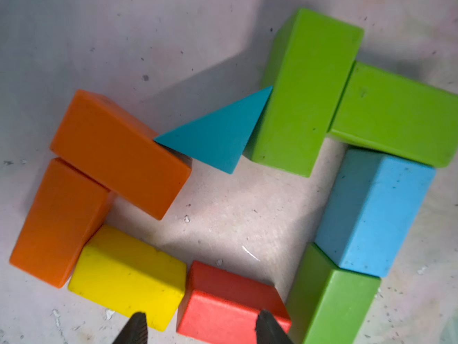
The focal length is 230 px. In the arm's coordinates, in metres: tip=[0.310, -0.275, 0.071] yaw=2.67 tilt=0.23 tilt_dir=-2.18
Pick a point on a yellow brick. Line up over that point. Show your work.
Yellow brick: pixel (127, 275)
Where the gripper would land: (199, 241)
Error right in the image: about -0.038 m
Error up in the image: about -0.004 m
Image right, in the arm's axes = (cos(yaw), sin(yaw)) = (cos(2.67), sin(2.67)) = (-0.891, 0.454)
Image up, in the arm's axes = (-sin(yaw), cos(yaw)) = (-0.454, -0.891)
Move = error right * image right + error up * image up = -0.038 * (-0.891, 0.454) + (-0.004) * (-0.454, -0.891) = (0.036, -0.014) m
Target = tip + move = (0.310, -0.275) + (0.036, -0.014) = (0.346, -0.289) m
Length of the move = sqrt(0.036^2 + (-0.014)^2) = 0.039 m
Lined up to begin with (within 0.02 m)? 0.039 >= 0.02, so no
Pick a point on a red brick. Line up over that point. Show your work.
Red brick: pixel (227, 305)
Where the gripper would land: (199, 241)
Error right in the image: about 0.015 m
Error up in the image: about -0.023 m
Image right, in the arm's axes = (cos(yaw), sin(yaw)) = (cos(2.67), sin(2.67)) = (-0.891, 0.454)
Image up, in the arm's axes = (-sin(yaw), cos(yaw)) = (-0.454, -0.891)
Move = error right * image right + error up * image up = 0.015 * (-0.891, 0.454) + (-0.023) * (-0.454, -0.891) = (-0.003, 0.027) m
Target = tip + move = (0.310, -0.275) + (-0.003, 0.027) = (0.307, -0.248) m
Length of the move = sqrt((-0.003)^2 + 0.027^2) = 0.027 m
Lined up to begin with (within 0.02 m)? 0.027 >= 0.02, so no
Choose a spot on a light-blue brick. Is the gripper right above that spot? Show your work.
Light-blue brick: pixel (374, 211)
Where the gripper would land: (199, 241)
Error right in the image: about 0.086 m
Error up in the image: about 0.029 m
Image right, in the arm's axes = (cos(yaw), sin(yaw)) = (cos(2.67), sin(2.67)) = (-0.891, 0.454)
Image up, in the arm's axes = (-sin(yaw), cos(yaw)) = (-0.454, -0.891)
Move = error right * image right + error up * image up = 0.086 * (-0.891, 0.454) + 0.029 * (-0.454, -0.891) = (-0.090, 0.013) m
Target = tip + move = (0.310, -0.275) + (-0.090, 0.013) = (0.220, -0.262) m
Length of the move = sqrt((-0.090)^2 + 0.013^2) = 0.091 m
Lined up (within 0.02 m)? 0.091 >= 0.02, so no
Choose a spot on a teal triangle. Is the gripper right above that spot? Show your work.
Teal triangle: pixel (217, 135)
Where the gripper would land: (199, 241)
Error right in the image: about 0.008 m
Error up in the image: about 0.064 m
Image right, in the arm's axes = (cos(yaw), sin(yaw)) = (cos(2.67), sin(2.67)) = (-0.891, 0.454)
Image up, in the arm's axes = (-sin(yaw), cos(yaw)) = (-0.454, -0.891)
Move = error right * image right + error up * image up = 0.008 * (-0.891, 0.454) + 0.064 * (-0.454, -0.891) = (-0.036, -0.053) m
Target = tip + move = (0.310, -0.275) + (-0.036, -0.053) = (0.274, -0.328) m
Length of the move = sqrt((-0.036)^2 + (-0.053)^2) = 0.064 m
Lined up (within 0.02 m)? 0.064 >= 0.02, so no
